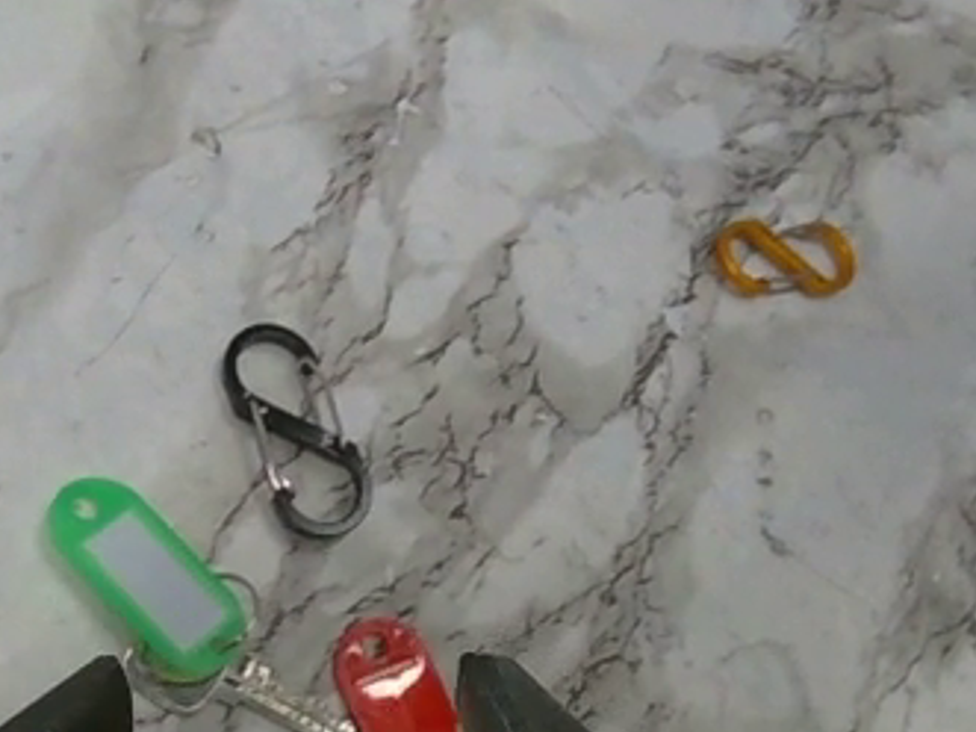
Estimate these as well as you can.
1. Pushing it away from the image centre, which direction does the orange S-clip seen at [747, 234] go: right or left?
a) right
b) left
a
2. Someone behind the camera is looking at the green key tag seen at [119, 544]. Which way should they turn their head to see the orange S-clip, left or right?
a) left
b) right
b
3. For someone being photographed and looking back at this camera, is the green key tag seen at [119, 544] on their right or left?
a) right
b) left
a
